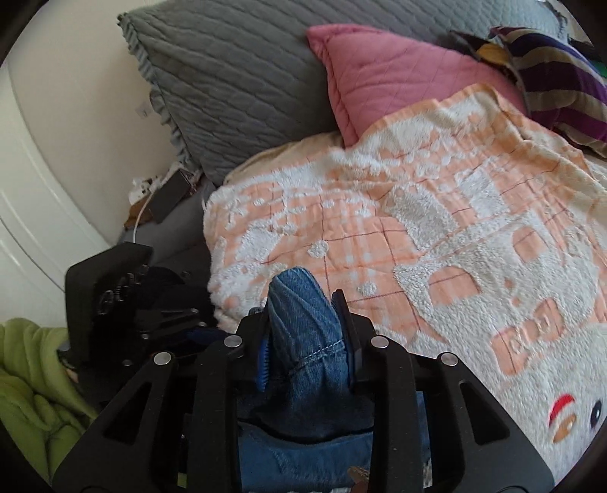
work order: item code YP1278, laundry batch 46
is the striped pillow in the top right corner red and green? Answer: no, its stripes are purple and a pale greyish colour.
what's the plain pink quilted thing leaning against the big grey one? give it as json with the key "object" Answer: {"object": "pillow"}
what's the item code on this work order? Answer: the item code is YP1278.
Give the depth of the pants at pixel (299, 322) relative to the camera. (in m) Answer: approximately 0.102 metres
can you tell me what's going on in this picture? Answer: a black gripper is holding up some blue denim in front of a bed with pillows and a peach and white patterned cover.
